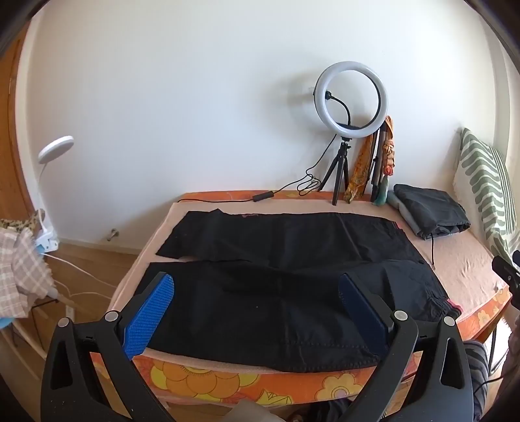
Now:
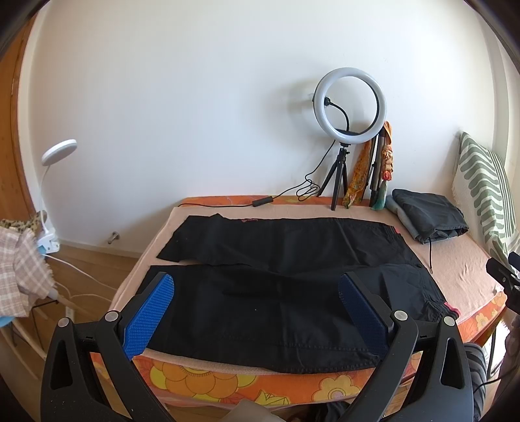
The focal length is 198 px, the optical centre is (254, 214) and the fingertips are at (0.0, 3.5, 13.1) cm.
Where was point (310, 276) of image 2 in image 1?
[312, 272]
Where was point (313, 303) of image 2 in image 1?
[315, 299]
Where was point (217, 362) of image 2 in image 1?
[218, 361]
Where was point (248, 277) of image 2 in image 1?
[249, 274]
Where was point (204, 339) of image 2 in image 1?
[204, 337]
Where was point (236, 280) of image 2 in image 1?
[236, 277]
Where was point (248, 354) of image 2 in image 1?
[248, 353]
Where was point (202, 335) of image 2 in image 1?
[202, 333]
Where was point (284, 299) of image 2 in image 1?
[285, 296]
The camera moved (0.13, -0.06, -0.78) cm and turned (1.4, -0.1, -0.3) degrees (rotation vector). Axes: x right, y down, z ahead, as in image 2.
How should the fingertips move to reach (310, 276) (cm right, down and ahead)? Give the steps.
Same point in image 1: (312, 272)
Lens distortion: small
With the camera's turn undone = (312, 272) rotated by (-1.4, 0.1, 0.3) degrees = (312, 278)
Shift in x = 312 − 310 = 2 px, too small to triangulate
Depth by eye ≈ 32.5 cm
Right of the camera ≈ 9.9 cm
Down from the camera ≈ 10.8 cm
From the fingertips = (right, down, depth) − fingertips = (9.9, 10.8, 32.5) − (0.0, 3.5, 13.1) = (9.9, 7.3, 19.4) cm
Is that point where the fingertips would close? no
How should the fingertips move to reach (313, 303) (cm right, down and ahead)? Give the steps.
Same point in image 1: (315, 299)
Lens distortion: too large to triangulate
Depth by eye ≈ 29.3 cm
Right of the camera ≈ 9.7 cm
Down from the camera ≈ 14.6 cm
From the fingertips = (right, down, depth) − fingertips = (9.7, 14.6, 29.3) − (0.0, 3.5, 13.1) = (9.7, 11.1, 16.2) cm
Is that point where the fingertips would close? no
